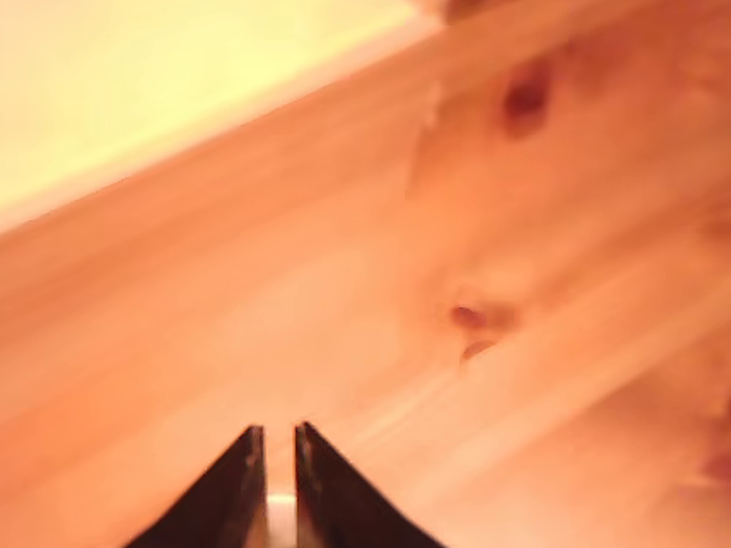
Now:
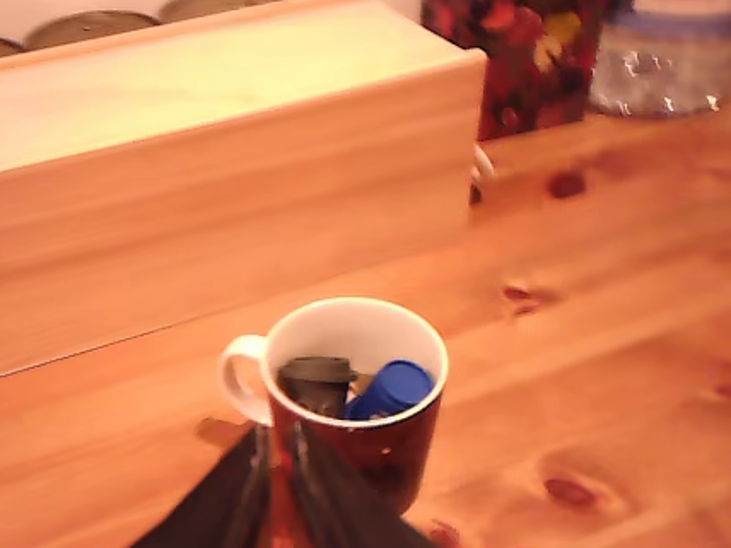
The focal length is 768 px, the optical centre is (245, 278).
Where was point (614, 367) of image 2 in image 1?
[586, 439]
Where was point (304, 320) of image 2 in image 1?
hidden
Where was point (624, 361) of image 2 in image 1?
[598, 427]
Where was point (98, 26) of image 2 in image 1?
out of view
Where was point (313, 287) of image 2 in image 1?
[209, 318]
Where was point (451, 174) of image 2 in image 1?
[388, 162]
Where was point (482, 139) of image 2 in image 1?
hidden
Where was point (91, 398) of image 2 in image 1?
out of view
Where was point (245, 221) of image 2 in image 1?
[106, 289]
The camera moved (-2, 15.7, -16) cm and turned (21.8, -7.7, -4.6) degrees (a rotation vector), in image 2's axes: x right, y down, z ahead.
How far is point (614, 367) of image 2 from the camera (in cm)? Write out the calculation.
Match in image 1: (586, 439)
Lens distortion: small
Corrected for the turn = (586, 439) rotated by (-21.8, 7.7, 4.6) degrees = (770, 863)
Shift in y = 863 − 367 = 496 px
Pixels from centre = 863 − 278 = 585 px
Depth = (focal length × move down − pixels from centre × move ahead) / shift = (768 × 15.7 − 585 × (-16)) / 496 = (12057.6 − (-9360)) / 496 = 21417.6 / 496 = 43.2 cm
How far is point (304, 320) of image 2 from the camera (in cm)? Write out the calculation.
Match in image 1: hidden, so can't triangulate
Depth ≈ 36.9 cm
